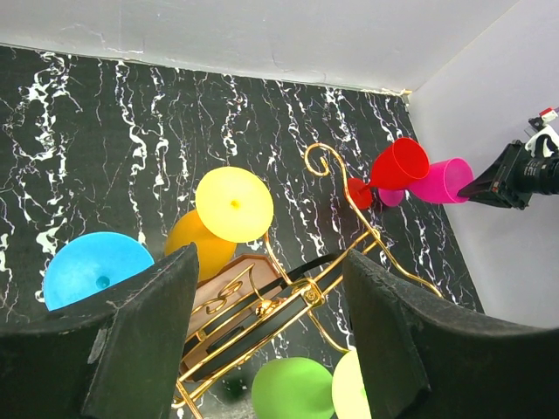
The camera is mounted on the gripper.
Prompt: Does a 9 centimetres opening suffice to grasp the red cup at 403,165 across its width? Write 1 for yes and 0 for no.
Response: 1

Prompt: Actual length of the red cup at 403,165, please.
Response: 10.7 centimetres.

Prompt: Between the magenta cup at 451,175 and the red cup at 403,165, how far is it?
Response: 9.0 centimetres.

